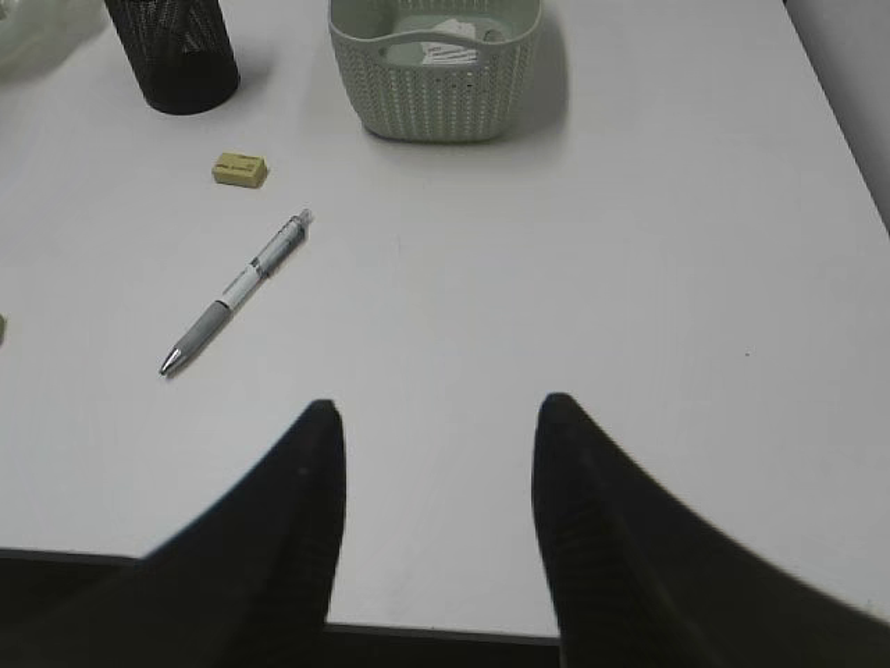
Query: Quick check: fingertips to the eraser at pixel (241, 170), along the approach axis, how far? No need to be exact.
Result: roughly 39 cm
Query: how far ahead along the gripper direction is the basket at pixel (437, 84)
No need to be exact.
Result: roughly 39 cm
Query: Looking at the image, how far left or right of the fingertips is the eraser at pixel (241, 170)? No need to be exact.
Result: 14 cm to the left
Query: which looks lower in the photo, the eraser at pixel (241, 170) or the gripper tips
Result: the gripper tips
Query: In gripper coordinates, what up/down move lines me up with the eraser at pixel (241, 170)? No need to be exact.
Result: 4 cm down
